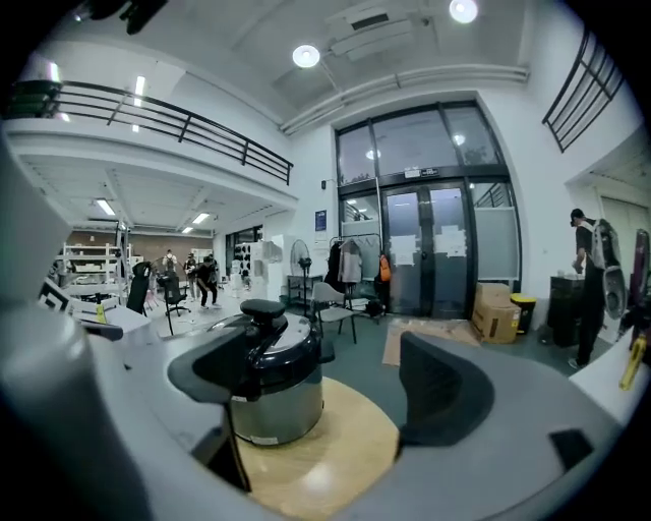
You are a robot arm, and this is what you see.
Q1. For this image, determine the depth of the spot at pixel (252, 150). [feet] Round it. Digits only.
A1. 9

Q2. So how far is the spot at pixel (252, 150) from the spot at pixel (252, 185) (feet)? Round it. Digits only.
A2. 3

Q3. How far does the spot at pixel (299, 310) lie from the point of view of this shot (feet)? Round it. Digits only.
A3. 10

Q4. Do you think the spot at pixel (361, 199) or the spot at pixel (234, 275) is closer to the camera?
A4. spot at pixel (361, 199)

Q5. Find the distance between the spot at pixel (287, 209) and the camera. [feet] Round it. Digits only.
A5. 12

